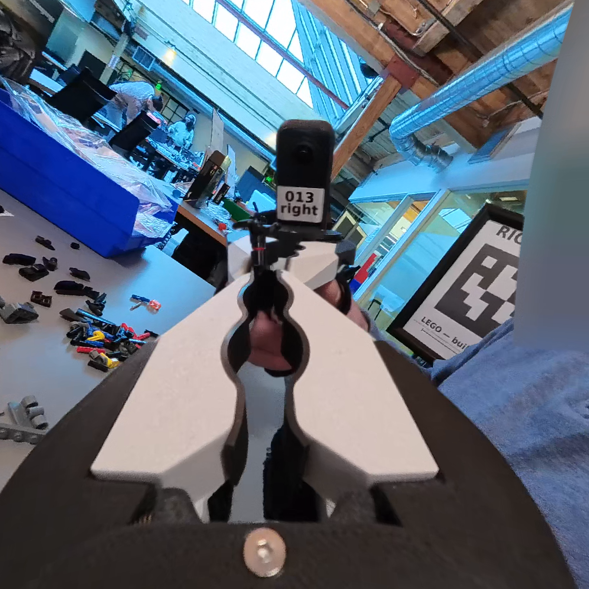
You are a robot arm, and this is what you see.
Query: Would the surface at (382,97) be more than 6 feet from the camera in this shot? Write 1 for yes and 0 for no.
Result: 1
Query: Distance between the surface at (382,97) and the small black lego assembly seen at (258,254) please
(in feet)
Result: 14.8
Query: Estimate how far from the lens the small black lego assembly seen at (258,254) is. (in feet)
Result: 0.5
Query: Let me know whether the surface at (1,327) is farther from the camera than 2 feet. Write 1 for yes and 0 for no.
Result: 0
Query: Straight-line distance, the surface at (524,3) to the surface at (1,327) (feet)?
Result: 13.9
Query: Between the surface at (283,156) and the surface at (3,241), which is further from where the shot was taken?
Result: surface at (3,241)
Query: Compute the depth of the surface at (487,134) in camera coordinates. (in feet)
Result: 14.0
Query: From the camera, how far is the surface at (502,118) (feet)?
Result: 13.7
